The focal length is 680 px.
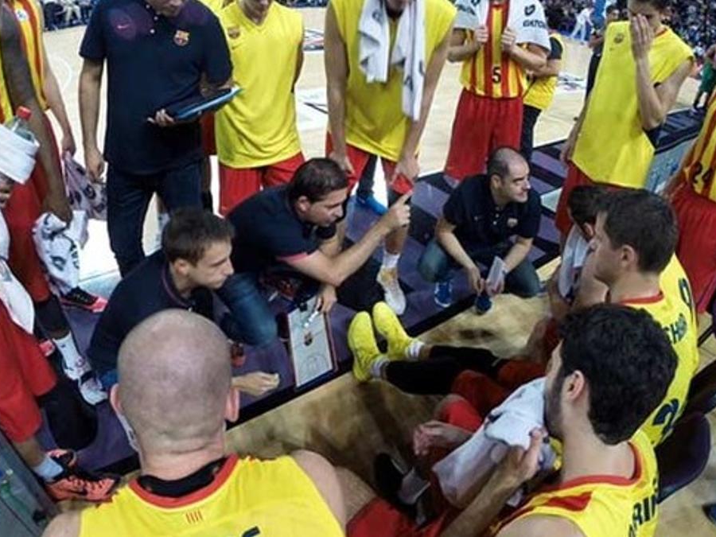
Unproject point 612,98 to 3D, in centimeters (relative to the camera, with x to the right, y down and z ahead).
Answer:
(123, -82, 334)

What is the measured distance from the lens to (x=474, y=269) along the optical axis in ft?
11.0

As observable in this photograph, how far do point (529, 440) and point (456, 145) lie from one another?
2.75m

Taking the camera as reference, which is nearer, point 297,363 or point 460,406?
point 460,406

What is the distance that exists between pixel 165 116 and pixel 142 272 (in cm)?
73

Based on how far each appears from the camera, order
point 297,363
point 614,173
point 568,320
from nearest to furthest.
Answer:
point 568,320 < point 297,363 < point 614,173

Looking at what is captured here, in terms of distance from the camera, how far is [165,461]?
1130 millimetres

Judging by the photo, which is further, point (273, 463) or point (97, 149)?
point (97, 149)

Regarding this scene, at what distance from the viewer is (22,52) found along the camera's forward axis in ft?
7.56

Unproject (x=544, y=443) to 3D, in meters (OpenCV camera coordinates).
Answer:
(0.45, 0.42, 1.66)

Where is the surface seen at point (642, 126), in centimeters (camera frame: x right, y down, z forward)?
(135, -67, 330)

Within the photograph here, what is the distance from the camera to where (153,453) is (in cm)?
113

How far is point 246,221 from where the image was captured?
2691 millimetres

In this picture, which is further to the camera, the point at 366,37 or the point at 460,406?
the point at 366,37

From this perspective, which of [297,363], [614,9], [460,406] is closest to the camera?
[460,406]

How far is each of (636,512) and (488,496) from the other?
34cm

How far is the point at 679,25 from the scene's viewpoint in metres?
13.9

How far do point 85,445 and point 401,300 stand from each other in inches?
65.9

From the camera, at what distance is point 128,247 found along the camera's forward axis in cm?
311

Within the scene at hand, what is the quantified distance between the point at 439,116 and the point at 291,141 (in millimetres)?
3987

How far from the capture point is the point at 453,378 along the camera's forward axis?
2618mm

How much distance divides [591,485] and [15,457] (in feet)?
5.35

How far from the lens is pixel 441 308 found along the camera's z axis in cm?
364
